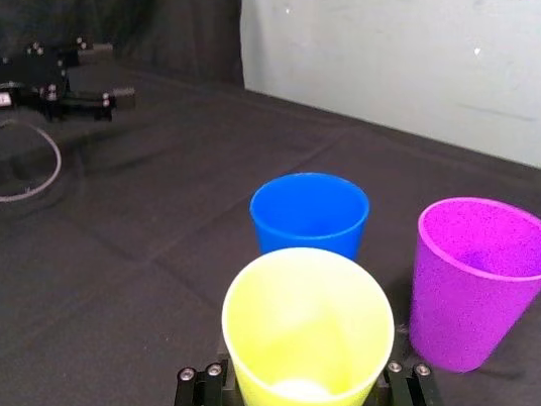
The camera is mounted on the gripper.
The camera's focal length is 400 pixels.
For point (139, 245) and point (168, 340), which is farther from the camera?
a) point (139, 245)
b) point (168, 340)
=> a
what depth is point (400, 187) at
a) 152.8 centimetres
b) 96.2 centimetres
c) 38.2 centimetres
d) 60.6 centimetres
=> c
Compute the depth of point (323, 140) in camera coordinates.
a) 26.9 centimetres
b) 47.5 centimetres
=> b
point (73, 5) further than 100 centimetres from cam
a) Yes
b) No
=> b
